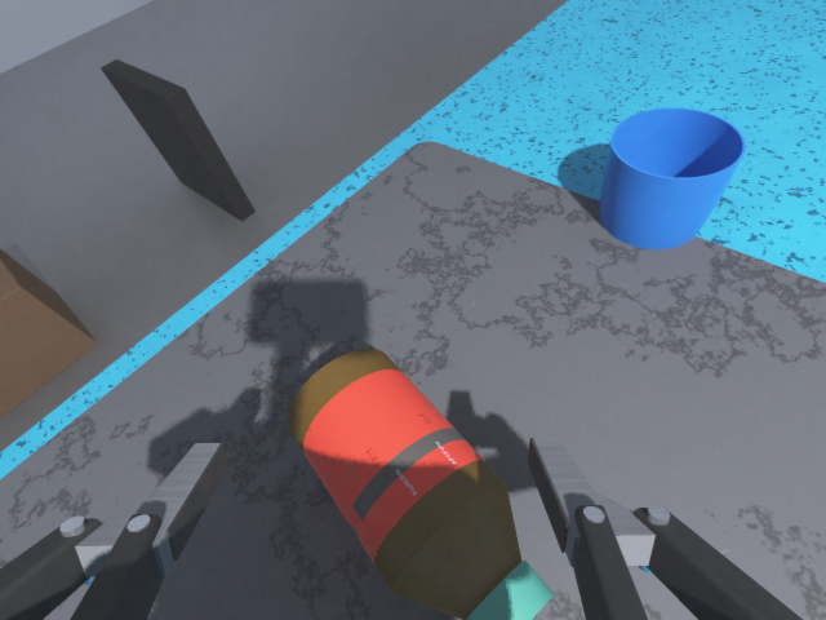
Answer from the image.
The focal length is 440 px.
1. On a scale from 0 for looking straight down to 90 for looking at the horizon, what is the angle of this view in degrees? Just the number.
37
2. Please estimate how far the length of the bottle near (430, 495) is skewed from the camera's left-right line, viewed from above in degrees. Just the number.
52
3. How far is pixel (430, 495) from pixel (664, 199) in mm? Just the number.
195
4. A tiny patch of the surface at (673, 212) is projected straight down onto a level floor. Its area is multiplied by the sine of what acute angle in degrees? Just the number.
2
